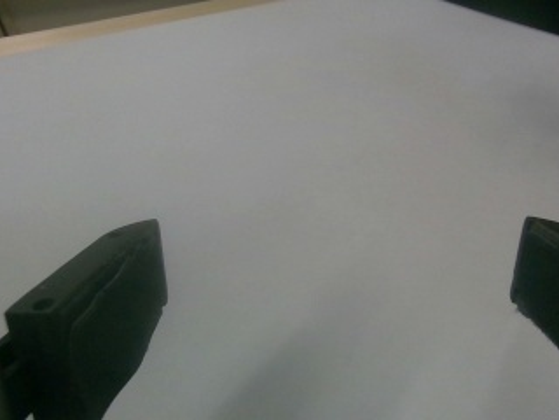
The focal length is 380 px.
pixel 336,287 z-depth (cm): 17.7
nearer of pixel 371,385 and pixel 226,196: pixel 371,385
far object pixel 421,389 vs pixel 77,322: pixel 421,389
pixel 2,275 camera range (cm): 17.5
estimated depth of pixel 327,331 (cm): 16.1
